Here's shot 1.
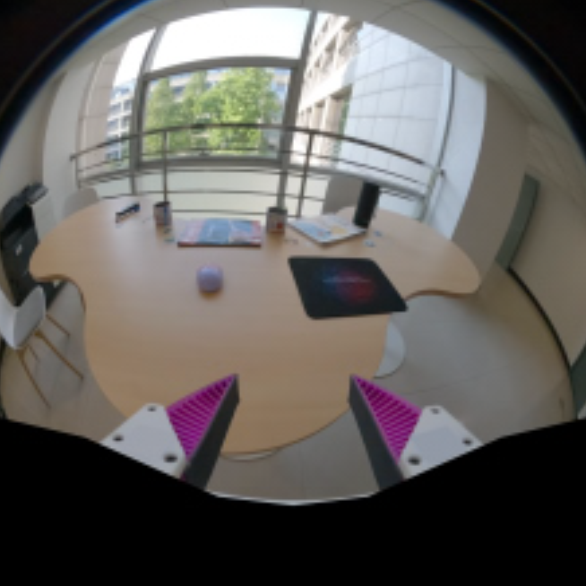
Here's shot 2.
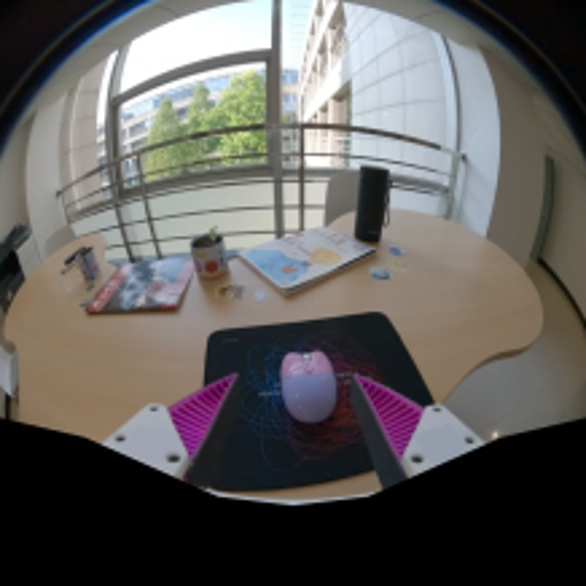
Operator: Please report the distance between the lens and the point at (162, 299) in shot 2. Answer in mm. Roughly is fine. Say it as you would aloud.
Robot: Four hundred twenty millimetres
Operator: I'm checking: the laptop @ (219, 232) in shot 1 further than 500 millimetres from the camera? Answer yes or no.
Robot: Yes
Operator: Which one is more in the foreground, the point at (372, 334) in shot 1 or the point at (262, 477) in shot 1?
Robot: The point at (372, 334) in shot 1
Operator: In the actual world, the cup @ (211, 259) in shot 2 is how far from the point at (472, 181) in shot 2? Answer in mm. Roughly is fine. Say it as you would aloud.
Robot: One thousand nine hundred ninety-five millimetres
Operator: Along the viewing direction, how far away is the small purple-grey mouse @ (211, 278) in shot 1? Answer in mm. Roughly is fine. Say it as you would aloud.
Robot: Five hundred twenty-two millimetres
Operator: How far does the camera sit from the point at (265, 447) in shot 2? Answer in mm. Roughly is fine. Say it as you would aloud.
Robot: Two hundred nineteen millimetres
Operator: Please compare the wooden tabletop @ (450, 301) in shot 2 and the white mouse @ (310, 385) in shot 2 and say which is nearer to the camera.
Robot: The white mouse
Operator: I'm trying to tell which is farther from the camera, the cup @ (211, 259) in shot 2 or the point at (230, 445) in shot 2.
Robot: The cup @ (211, 259) in shot 2
